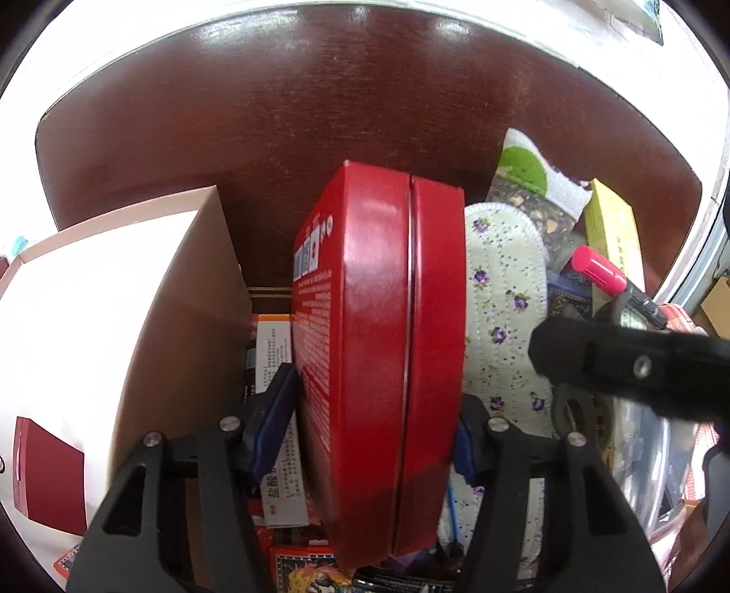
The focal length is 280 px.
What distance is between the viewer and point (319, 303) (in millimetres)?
82

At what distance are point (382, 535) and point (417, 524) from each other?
1.2 cm

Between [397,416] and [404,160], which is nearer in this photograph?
[397,416]

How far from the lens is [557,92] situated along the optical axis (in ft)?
0.39

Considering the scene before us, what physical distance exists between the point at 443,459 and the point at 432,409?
0.02 m

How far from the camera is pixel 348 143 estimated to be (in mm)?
143

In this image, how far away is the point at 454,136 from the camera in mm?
143

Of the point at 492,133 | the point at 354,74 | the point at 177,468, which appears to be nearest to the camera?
the point at 177,468

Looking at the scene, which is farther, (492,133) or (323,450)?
(492,133)

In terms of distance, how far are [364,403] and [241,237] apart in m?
0.16

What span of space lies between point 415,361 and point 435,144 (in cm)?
13.5

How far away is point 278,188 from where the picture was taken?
15.7cm

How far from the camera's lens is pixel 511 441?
6.3 cm

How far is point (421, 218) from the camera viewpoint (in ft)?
0.23

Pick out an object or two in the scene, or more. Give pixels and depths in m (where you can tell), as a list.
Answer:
- dark wooden headboard (319, 114): 0.130 m
- orange-and-white carton (273, 365)
- flat red box (378, 365): 0.066 m
- brown container (182, 297)
- small red box (46, 475)

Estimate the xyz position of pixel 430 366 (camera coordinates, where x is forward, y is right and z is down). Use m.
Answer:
(0.070, 0.016, 0.018)

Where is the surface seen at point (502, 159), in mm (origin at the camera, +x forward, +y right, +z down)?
(148, 84, -86)

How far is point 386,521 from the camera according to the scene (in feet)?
0.22
